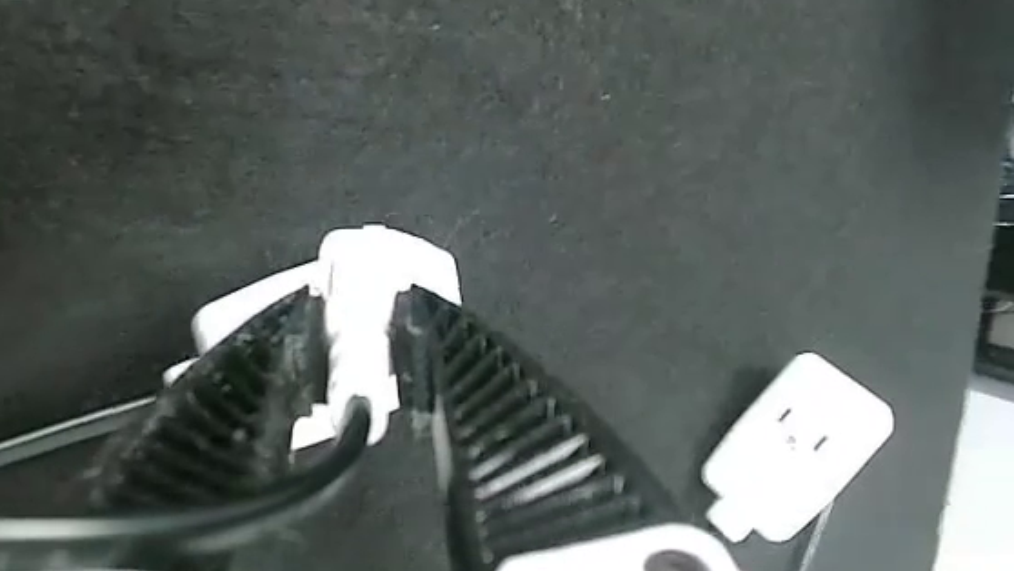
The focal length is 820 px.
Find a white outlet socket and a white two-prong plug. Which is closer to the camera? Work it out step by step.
White outlet socket: at (796, 446), depth: about 23.4 cm
White two-prong plug: at (380, 262), depth: about 13.6 cm
Depths: 13.6 < 23.4
Closer to the camera: white two-prong plug
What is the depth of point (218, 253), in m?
0.159
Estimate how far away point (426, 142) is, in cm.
18.0
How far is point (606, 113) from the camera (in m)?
0.206
